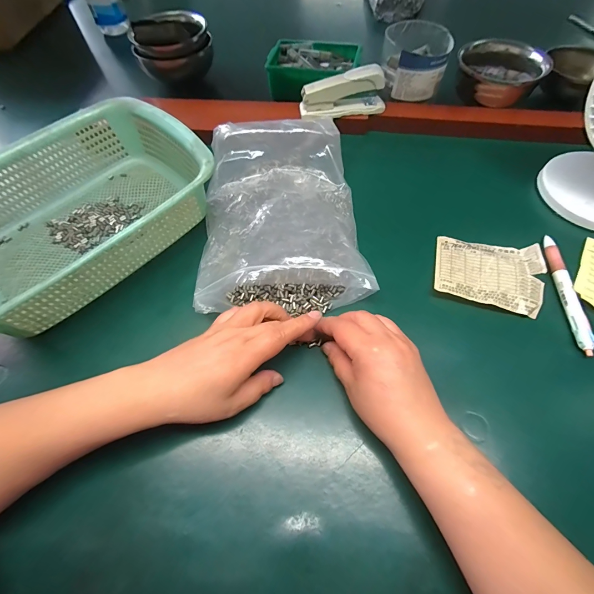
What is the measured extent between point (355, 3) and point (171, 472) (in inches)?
40.11

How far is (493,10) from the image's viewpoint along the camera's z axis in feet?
3.59

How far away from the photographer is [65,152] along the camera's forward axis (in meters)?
0.40

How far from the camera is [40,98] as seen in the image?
90.5cm

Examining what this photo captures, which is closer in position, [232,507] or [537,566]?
[537,566]

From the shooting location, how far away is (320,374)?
1.000 ft

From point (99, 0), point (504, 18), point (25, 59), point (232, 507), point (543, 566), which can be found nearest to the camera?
point (543, 566)

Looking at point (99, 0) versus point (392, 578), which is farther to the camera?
point (99, 0)

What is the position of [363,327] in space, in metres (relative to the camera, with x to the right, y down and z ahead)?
(0.057, 0.026, 0.269)

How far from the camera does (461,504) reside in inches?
8.10

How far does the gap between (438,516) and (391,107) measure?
52.3 centimetres

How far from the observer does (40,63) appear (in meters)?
0.83

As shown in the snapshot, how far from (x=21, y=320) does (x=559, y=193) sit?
0.62m

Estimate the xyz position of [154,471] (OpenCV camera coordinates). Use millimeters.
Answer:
(-120, 147, 267)

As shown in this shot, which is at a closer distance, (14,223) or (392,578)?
(392,578)

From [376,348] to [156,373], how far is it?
171 millimetres

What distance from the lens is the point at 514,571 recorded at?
19.2cm

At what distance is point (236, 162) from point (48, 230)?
0.25 m

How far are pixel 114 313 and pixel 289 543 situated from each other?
27.7 centimetres

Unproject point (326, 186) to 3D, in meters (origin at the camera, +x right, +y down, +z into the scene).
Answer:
(0.039, -0.147, 0.415)

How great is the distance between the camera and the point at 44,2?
729 mm

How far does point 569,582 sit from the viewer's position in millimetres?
183

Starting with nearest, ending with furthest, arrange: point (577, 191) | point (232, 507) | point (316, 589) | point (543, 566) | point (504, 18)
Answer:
point (543, 566) → point (316, 589) → point (232, 507) → point (577, 191) → point (504, 18)
